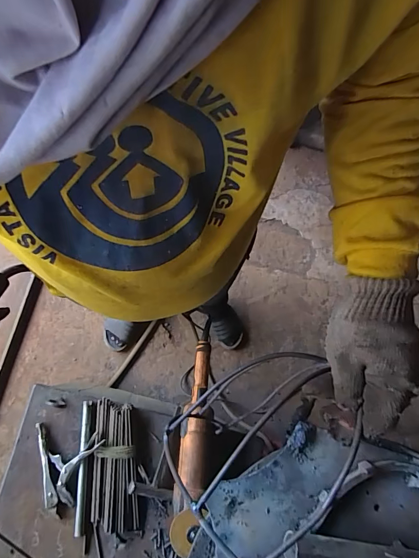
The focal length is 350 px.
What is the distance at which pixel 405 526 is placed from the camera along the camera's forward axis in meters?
0.417

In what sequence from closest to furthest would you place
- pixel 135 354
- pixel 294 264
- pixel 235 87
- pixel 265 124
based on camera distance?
pixel 235 87 < pixel 265 124 < pixel 135 354 < pixel 294 264

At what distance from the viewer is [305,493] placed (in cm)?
40.4

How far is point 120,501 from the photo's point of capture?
62.8 cm

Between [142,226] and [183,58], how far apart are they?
0.127 meters

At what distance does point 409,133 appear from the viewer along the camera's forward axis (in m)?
0.306

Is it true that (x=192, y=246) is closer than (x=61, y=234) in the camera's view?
No

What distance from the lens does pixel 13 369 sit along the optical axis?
113.1 centimetres

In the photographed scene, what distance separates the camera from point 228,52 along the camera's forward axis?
6.79 inches

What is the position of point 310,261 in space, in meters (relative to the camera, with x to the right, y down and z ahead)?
(0.391, -0.063, 1.417)

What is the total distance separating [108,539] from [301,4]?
2.620 ft

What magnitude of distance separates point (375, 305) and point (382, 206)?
0.276 ft

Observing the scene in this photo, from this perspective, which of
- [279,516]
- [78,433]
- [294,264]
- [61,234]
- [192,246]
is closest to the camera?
[61,234]

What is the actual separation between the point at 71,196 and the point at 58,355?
108.1cm

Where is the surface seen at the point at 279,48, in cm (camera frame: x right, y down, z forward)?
(3.1, -10.6, 17.5)

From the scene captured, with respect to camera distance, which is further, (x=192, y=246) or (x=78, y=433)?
(x=78, y=433)

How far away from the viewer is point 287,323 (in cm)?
134.1

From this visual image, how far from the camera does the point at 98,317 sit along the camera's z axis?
3.971 feet

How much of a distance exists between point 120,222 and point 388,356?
0.781 feet

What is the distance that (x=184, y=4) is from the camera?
12.7 cm

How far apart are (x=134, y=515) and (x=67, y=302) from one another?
2.552 ft

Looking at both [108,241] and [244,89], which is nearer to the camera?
[244,89]

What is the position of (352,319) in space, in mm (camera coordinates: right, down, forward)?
(122, 37, 311)
